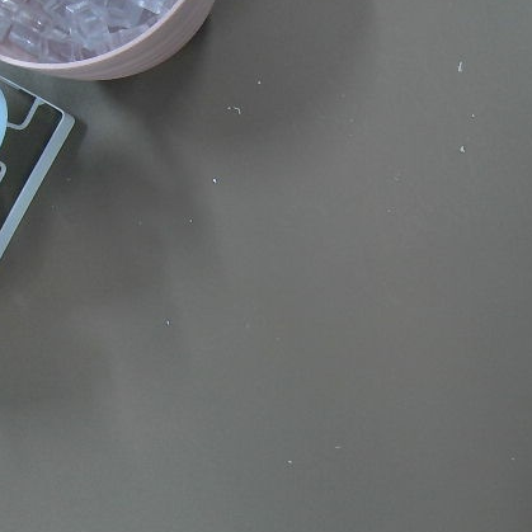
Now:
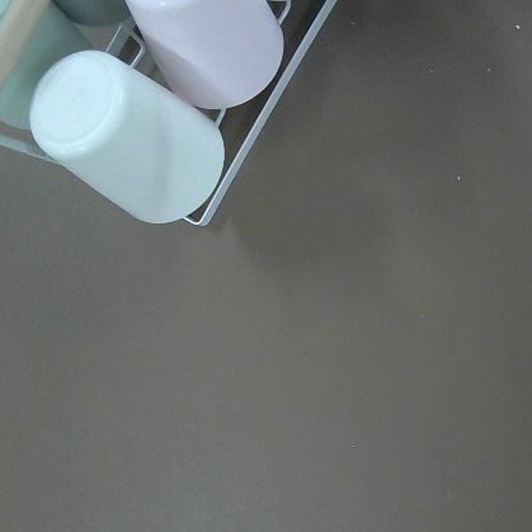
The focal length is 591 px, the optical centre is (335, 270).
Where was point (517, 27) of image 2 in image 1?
[213, 180]
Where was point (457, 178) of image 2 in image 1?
[166, 322]
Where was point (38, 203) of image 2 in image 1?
out of view
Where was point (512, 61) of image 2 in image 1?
[210, 211]
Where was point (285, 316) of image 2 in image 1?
[14, 461]
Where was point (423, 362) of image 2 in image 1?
[142, 500]
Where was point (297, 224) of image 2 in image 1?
[23, 370]
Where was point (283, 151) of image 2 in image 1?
[9, 301]
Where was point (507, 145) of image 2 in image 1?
[209, 289]
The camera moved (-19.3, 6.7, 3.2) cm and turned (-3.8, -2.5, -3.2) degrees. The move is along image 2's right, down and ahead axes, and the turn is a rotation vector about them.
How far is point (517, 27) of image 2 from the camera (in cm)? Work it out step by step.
In image 1: (213, 180)
Lens distortion: small
Without the rotation = (213, 180) rotated by (3.8, 2.5, 3.2) degrees = (245, 134)
Parallax in x = 245 − 517 = -272 px
Pixels from centre = 245 − 335 = -90 px
Depth = (focal length × move right − pixels from centre × move ahead) / parallax = (591 × (-19.3) − (-90) × 3.2) / (-272) = (-11406.3 − (-288)) / (-272) = -11118.3 / (-272) = 40.9 cm
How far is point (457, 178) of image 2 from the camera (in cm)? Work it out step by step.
In image 1: (166, 322)
Lens distortion: small
Without the rotation = (166, 322) rotated by (3.8, 2.5, 3.2) degrees = (193, 274)
Parallax in x = 193 − 457 = -264 px
Pixels from centre = 193 − 335 = -142 px
Depth = (focal length × move right − pixels from centre × move ahead) / parallax = (591 × (-19.3) − (-142) × 3.2) / (-264) = (-11406.3 − (-454.4)) / (-264) = -10951.9 / (-264) = 41.5 cm
